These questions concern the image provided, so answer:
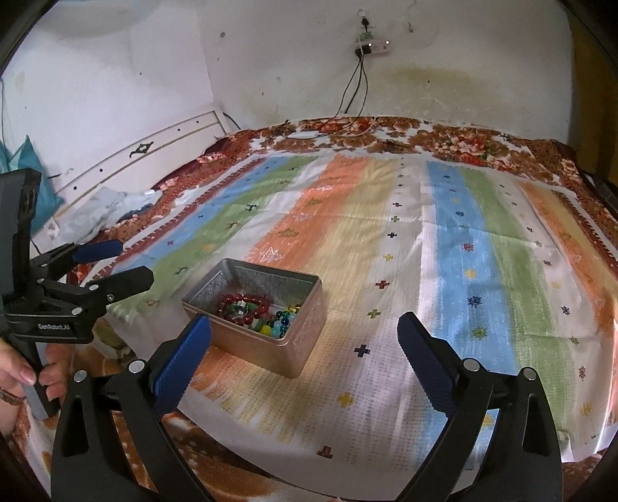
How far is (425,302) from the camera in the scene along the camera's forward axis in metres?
0.27

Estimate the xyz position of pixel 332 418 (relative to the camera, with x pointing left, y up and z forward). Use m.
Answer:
(-0.022, -0.150, 0.177)

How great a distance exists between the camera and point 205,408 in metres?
0.18

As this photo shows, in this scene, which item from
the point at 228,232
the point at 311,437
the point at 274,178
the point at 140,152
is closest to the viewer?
the point at 311,437

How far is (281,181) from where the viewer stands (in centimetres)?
66.4

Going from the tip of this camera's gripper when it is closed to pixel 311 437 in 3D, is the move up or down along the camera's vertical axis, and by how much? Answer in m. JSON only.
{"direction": "down", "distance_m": 0.127}

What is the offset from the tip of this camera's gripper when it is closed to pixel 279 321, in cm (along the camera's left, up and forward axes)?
(3.7, -5.0, 15.8)

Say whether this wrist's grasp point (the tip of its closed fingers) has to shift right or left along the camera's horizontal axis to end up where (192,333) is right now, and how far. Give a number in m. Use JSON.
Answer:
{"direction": "left", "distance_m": 0.049}

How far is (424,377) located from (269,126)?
1.39m

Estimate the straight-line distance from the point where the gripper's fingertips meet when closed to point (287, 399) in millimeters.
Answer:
132

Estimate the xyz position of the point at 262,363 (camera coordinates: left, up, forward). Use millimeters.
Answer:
(48, -116, 227)

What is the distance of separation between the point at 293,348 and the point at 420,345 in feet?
0.46

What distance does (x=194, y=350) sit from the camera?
85 millimetres

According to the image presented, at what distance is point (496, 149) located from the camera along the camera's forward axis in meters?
0.67

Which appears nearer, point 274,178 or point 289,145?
point 274,178

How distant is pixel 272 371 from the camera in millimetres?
230

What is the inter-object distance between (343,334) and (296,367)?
70 mm

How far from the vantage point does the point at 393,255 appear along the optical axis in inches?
14.11

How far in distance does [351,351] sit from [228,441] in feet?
0.51

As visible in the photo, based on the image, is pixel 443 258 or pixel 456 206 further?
pixel 456 206

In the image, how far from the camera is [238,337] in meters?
0.21

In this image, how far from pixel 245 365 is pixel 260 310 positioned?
2.89 inches

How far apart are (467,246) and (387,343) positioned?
0.24 metres

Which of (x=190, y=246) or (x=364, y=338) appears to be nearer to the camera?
(x=364, y=338)

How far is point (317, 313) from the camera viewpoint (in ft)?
0.81

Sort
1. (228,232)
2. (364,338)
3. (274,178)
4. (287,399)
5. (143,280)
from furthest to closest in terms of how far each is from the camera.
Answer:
(274,178), (228,232), (364,338), (287,399), (143,280)

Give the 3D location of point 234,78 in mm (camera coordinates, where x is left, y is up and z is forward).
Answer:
(434, 1027, 1076)
